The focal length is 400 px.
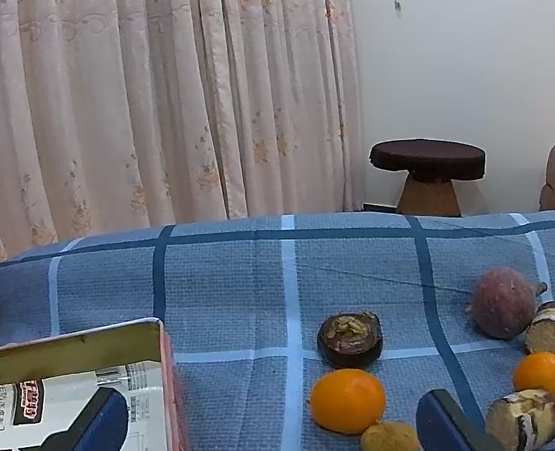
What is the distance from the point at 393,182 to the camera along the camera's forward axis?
8.262ft

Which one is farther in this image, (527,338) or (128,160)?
(128,160)

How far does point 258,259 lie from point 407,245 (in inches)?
4.56

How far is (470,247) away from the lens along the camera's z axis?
29.6 cm

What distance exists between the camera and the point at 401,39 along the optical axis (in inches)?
87.37

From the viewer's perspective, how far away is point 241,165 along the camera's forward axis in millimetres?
1594

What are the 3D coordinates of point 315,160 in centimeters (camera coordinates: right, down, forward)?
(20.1, -34.6, 210.8)

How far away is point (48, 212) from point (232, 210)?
734 millimetres

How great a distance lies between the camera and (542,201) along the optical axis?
71.51 inches

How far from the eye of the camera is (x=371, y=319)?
0.838 feet

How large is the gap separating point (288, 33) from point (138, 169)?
3.638ft

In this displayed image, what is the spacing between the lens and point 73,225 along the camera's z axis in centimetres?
102.4

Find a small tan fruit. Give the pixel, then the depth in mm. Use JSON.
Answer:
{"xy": [388, 445], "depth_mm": 161}

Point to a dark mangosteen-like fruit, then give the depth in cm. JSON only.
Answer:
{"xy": [349, 339], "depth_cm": 23.9}

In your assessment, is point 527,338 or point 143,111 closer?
point 527,338

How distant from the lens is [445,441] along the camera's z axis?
0.08m

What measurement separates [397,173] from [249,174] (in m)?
1.23

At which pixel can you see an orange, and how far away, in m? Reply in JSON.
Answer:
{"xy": [348, 399], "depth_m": 0.183}

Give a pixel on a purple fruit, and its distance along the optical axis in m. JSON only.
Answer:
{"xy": [502, 304], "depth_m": 0.232}

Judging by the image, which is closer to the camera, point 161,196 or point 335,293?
point 335,293

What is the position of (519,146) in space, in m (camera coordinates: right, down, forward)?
(1.444, -0.520, 2.073)
